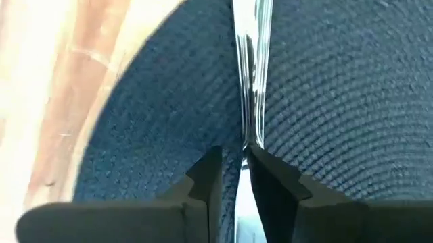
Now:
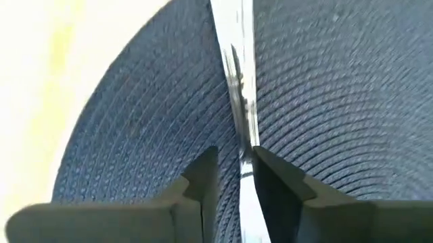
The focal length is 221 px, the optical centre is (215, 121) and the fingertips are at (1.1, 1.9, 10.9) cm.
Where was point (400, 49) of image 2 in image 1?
out of view
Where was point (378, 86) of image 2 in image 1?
[423, 81]
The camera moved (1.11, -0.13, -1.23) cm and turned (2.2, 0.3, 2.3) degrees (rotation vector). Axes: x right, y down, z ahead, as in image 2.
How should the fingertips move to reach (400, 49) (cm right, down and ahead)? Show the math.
Match in image 1: out of view, so can't triangulate
Estimated depth ≈ 12.4 cm
Right of the camera = (x − centre x) × depth / focal length = (400 − 215) × 12.4 / 221 = 10.4 cm
Down from the camera = (y − centre y) × depth / focal length = (49 − 121) × 12.4 / 221 = -4.0 cm
Offset = (right, down, depth) − fingertips = (10.4, -4.0, 12.4) − (1.1, 1.9, 10.9) = (9.3, -5.9, 1.5) cm
Would the fingertips close on that exact spot? no
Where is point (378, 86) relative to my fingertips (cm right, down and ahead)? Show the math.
Match in image 1: (423, 81)
Lens distortion: small
Without the rotation = (423, 81) rotated by (-2.2, -0.3, -2.3) degrees = (418, 82)
Parallax in x = 418 − 378 = 40 px
Pixels from centre = 418 − 215 = 203 px
Depth = (focal length × move right − pixels from centre × move ahead) / parallax = (221 × 1.11 − 203 × (-1.23)) / 40 = (245.31 − (-249.69)) / 40 = 495 / 40 = 12.4 cm
Right of the camera ≈ 9.3 cm
Down from the camera ≈ -2.0 cm
Offset = (right, down, depth) − fingertips = (9.3, -2.0, 12.4) − (1.1, 1.9, 10.9) = (8.2, -3.9, 1.5) cm
Would the fingertips close on that exact spot? no
